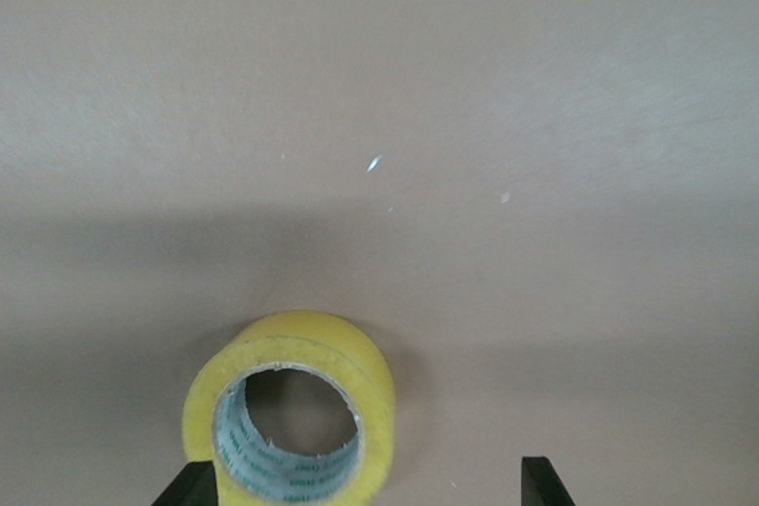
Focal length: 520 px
Query: How far does the hand have to reach forward to get level with the tape located at <283, 491>?
Result: The tape located at <283, 491>: 4.2in.
Query: Lateral shift needed to align the end effector with the tape located at <283, 491>?
Result: I'd say 2.1in to the left.
Query: In the wrist-mounted camera's frame, is an up or a down shift needed to point at the tape located at <283, 491>?
Result: Move the hand down.
